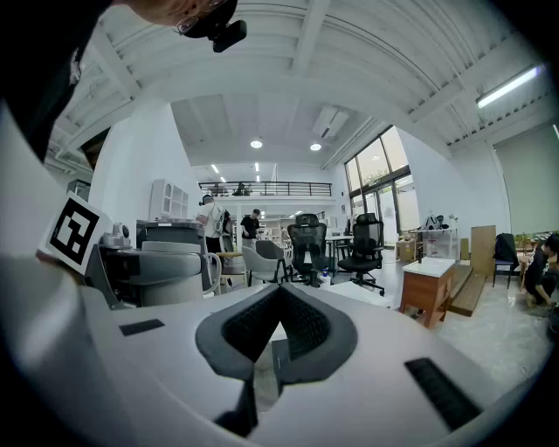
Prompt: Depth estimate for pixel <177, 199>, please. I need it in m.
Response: 2.38

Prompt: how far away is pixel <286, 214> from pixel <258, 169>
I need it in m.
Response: 2.98

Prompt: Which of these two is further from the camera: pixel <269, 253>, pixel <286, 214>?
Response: pixel <286, 214>

